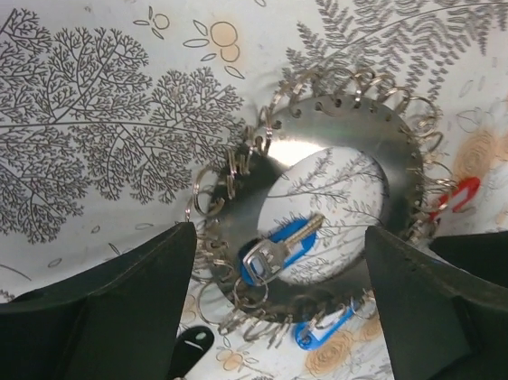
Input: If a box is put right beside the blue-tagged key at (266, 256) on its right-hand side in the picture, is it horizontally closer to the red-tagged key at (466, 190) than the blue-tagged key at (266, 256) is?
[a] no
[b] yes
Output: [b]
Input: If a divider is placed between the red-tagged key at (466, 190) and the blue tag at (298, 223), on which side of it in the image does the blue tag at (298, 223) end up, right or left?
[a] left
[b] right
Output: [a]
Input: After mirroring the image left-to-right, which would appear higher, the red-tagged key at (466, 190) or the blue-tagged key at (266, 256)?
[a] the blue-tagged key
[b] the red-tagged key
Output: [b]
